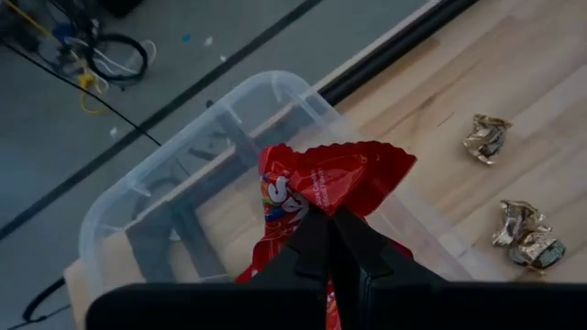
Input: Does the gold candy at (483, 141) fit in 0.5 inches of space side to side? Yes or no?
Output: No.
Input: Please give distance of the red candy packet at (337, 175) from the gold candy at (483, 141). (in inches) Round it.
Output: 9
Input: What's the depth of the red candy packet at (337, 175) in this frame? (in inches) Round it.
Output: 4
